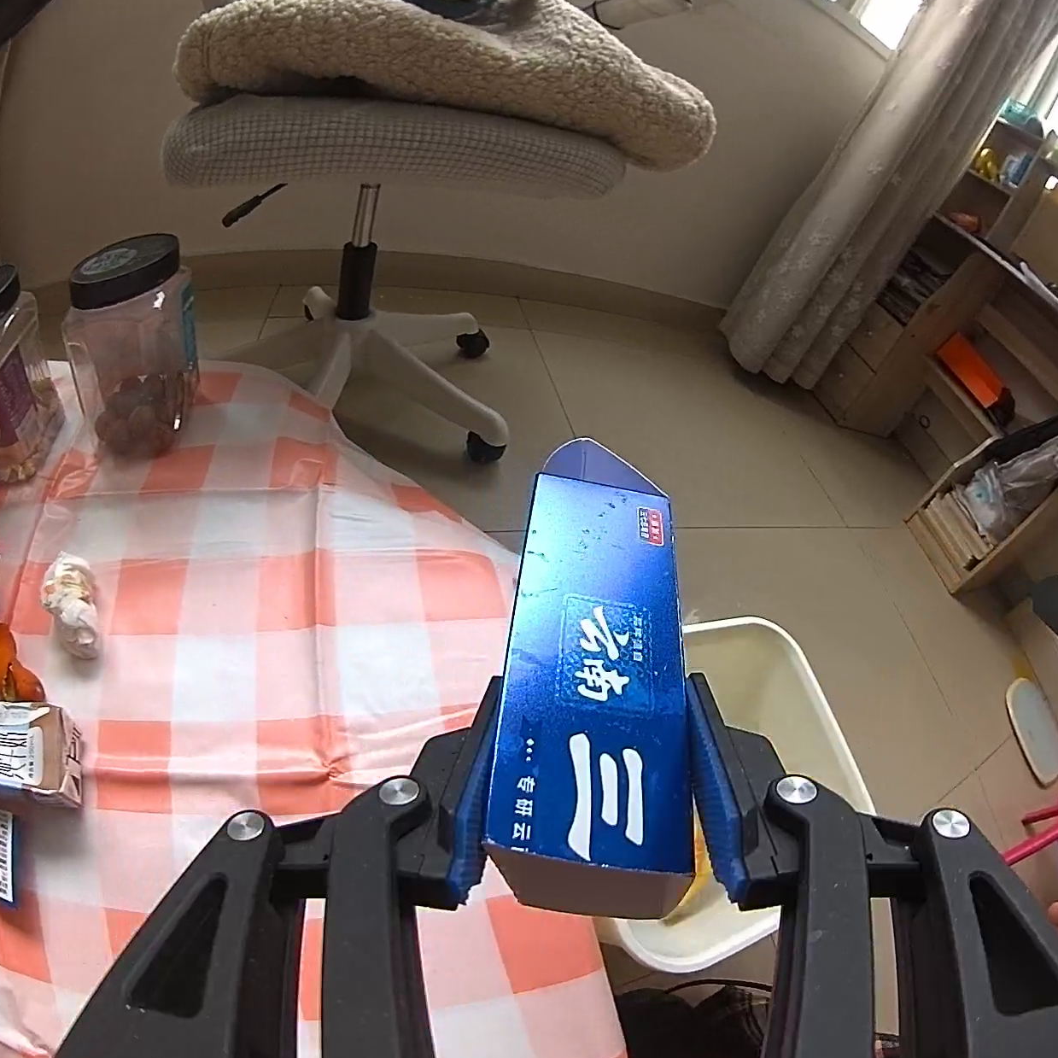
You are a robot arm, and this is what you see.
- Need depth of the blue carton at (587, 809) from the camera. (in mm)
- 89 mm
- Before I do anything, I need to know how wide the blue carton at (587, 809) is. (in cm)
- 3.8 cm
